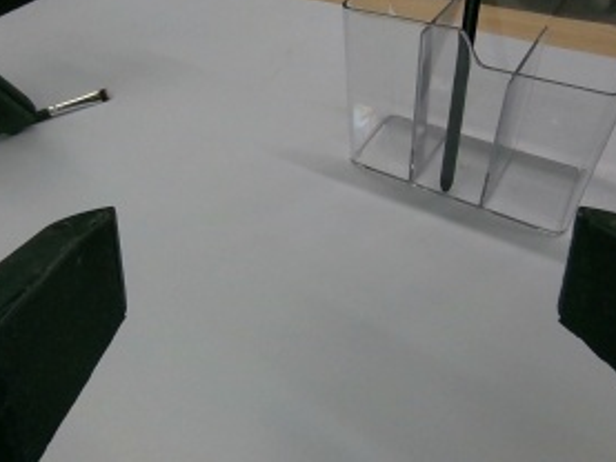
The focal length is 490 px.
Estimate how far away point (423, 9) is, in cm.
26.6
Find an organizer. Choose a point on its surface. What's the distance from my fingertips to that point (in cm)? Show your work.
Where the fingertips would meet: at (335, 223), depth ~ 11.2 cm
Organizer: at (552, 58), depth ~ 24.7 cm
Forward = object depth - fingertip depth = 24.7 - 11.2 = 13.5 cm
Right of the fingertips ~ 12.2 cm
Down from the fingertips ~ -7.7 cm
Straight-line distance = sqrt(forward**2 + right**2 + down**2) = sqrt(13.5**2 + 12.2**2 + (-7.7)**2) = 19.8 cm
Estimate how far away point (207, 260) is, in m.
0.258
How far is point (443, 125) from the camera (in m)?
0.239
